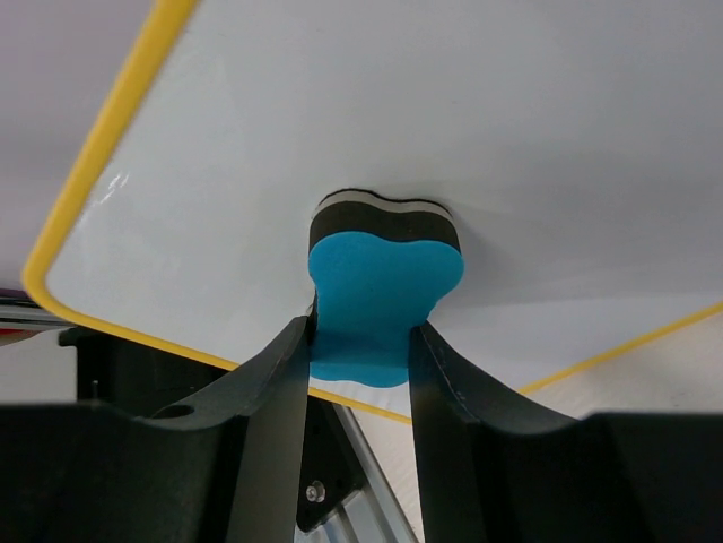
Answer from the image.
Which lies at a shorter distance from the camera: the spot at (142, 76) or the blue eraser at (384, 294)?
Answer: the spot at (142, 76)
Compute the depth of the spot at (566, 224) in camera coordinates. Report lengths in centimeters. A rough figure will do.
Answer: 13 centimeters
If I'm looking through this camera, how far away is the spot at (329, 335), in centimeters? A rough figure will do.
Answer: 13 centimeters
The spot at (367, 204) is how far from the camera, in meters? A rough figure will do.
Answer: 0.11 meters
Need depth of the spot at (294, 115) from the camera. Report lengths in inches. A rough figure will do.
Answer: 4 inches
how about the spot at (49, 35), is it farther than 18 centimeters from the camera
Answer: yes
